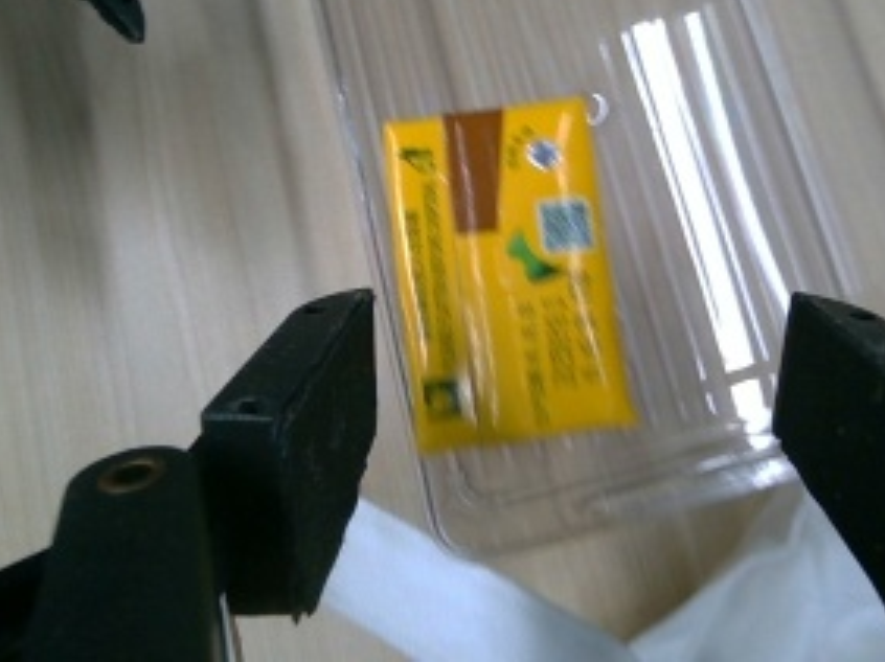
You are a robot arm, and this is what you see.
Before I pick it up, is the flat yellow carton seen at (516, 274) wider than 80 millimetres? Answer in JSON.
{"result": false}
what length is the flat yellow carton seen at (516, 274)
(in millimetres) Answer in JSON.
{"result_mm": 61}
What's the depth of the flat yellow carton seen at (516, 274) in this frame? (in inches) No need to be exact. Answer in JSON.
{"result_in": 5}
